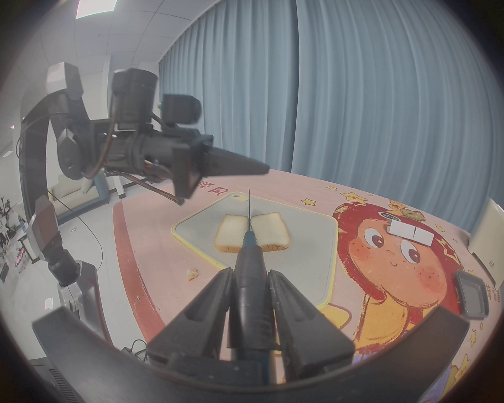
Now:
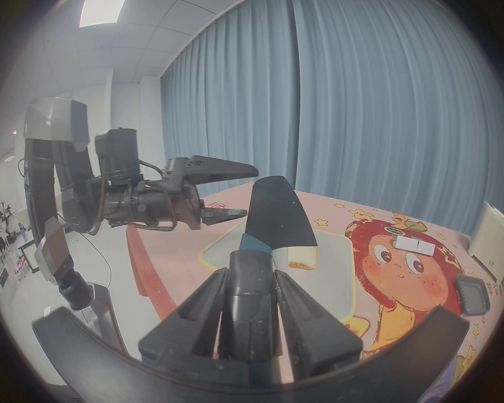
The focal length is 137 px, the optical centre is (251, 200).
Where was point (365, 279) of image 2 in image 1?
[349, 263]
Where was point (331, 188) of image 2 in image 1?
[328, 174]
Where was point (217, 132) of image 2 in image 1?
[214, 115]
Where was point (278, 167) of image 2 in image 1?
[274, 151]
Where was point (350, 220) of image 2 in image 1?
[341, 202]
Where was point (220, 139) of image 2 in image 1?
[217, 123]
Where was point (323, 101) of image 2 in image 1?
[322, 85]
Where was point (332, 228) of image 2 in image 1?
[319, 208]
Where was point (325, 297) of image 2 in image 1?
[297, 278]
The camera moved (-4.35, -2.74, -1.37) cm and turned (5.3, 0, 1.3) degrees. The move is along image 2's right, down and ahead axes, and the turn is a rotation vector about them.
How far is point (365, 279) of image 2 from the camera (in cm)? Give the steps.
Match in image 1: (349, 263)
Lens distortion: too large to triangulate
Estimated depth ≈ 15.7 cm
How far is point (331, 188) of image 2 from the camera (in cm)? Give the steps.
Match in image 1: (328, 174)
Lens distortion: too large to triangulate
Estimated depth ≈ 92.0 cm
